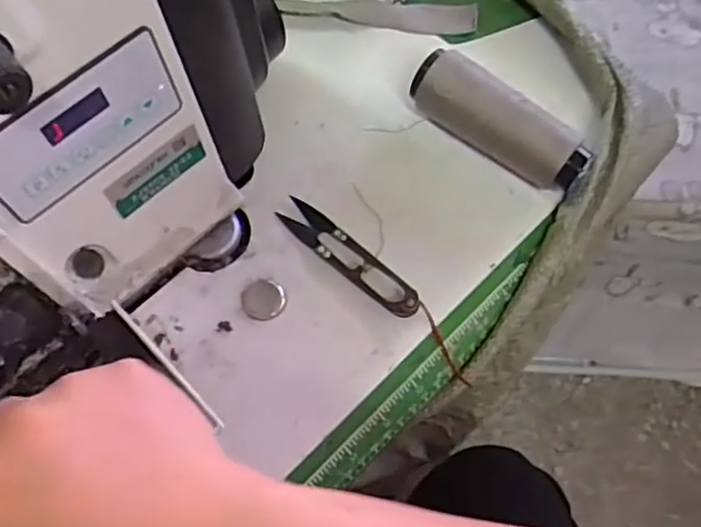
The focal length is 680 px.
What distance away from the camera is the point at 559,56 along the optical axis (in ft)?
1.450

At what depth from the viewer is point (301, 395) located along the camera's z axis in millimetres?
356

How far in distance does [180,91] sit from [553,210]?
0.733 ft

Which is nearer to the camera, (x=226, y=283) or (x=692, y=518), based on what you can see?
(x=226, y=283)

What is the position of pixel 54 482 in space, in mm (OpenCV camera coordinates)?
(-95, 71, 218)

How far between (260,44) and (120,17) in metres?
0.107

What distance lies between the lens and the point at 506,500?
58.7 cm

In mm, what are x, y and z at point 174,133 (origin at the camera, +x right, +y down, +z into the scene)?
(-87, -64, 334)

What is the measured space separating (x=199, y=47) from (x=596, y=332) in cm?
86.8

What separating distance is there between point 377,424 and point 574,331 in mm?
783

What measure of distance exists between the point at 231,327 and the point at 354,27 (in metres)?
0.226

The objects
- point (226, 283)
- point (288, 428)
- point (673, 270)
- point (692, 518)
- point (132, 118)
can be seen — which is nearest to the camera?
point (132, 118)

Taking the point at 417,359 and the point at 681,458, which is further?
the point at 681,458

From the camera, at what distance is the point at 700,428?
1134 mm

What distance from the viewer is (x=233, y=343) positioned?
372 mm

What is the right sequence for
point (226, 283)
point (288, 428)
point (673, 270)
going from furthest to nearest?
point (673, 270)
point (226, 283)
point (288, 428)

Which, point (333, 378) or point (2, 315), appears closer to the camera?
point (2, 315)

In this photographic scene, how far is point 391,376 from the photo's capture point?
368 millimetres

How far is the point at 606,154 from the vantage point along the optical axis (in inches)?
15.89

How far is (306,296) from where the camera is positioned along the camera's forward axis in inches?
15.00

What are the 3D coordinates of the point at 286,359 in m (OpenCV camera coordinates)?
(-0.035, 0.052, 0.365)

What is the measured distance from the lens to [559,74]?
43.6cm

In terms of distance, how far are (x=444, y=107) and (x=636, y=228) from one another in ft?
1.515
